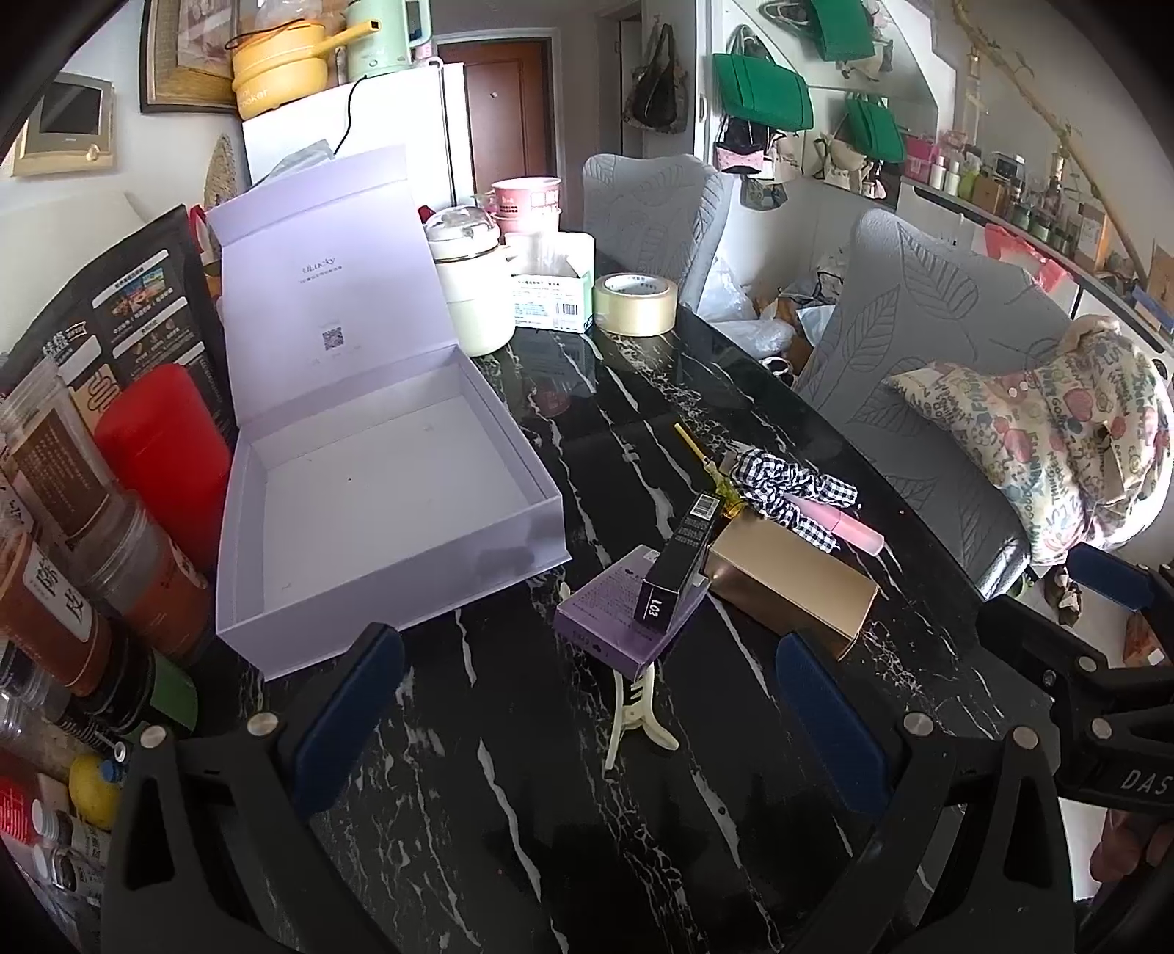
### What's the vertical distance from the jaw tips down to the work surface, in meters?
0.119 metres

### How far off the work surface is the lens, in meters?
0.237 metres

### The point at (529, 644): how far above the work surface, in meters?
0.000 metres

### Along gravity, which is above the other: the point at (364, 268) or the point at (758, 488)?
the point at (364, 268)

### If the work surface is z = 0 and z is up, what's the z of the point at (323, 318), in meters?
0.107 metres

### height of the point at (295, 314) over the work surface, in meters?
0.118 metres

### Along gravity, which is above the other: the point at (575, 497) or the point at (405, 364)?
the point at (405, 364)

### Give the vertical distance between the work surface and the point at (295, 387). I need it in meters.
0.068 metres

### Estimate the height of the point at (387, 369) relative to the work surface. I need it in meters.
0.055 metres

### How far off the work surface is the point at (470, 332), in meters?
0.035 metres

